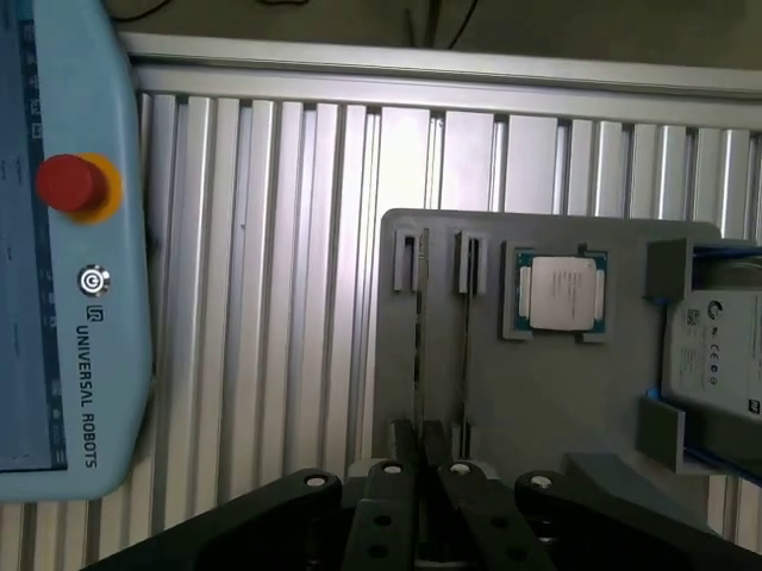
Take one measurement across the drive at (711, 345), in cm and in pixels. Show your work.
Physical size ≈ 6.0 cm
Edges: (711, 290), (711, 408)
Size in pixels = 408 − 290 = 118 px
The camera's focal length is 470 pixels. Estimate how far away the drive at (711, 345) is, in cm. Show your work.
Depth = focal length × physical size / size in pixels = 470 × 6.0 / 118 = 23.9 cm
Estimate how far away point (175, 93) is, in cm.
29.3
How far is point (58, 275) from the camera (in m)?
0.250
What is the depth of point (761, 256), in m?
0.213
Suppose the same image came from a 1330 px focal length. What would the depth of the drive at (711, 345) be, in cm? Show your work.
Depth = focal length × physical size / size in pixels = 1330 × 6.0 / 118 = 67.6 cm
